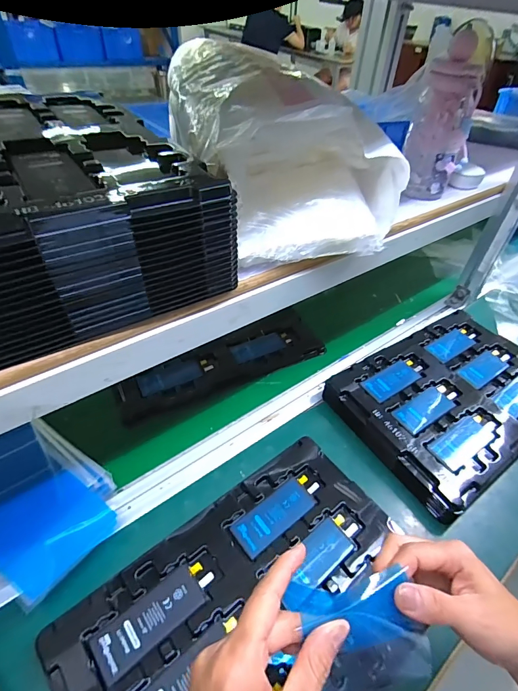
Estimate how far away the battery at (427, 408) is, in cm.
53.5
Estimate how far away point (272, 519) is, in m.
0.43
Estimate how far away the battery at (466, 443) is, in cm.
50.3
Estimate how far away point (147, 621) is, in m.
0.35
